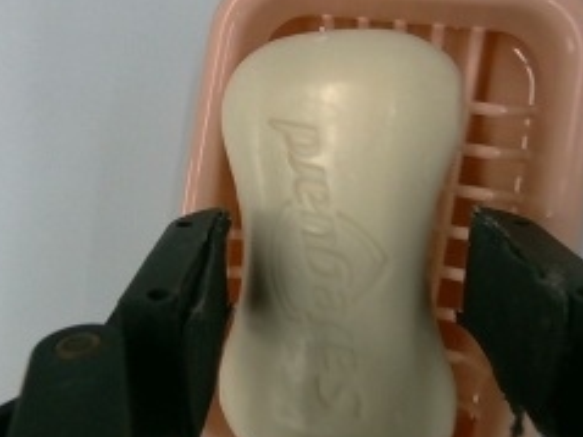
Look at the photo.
The pink ribbed soap dish at (569, 101) is at a depth of 10.2 centimeters.
The 3D distance between the cream soap bar at (342, 272) and the surface at (489, 379) comes to 4.5 centimeters.
Looking through the camera, the cream soap bar at (342, 272) is about 8.7 centimeters away.
The surface at (552, 152) is at a depth of 10.6 centimeters.
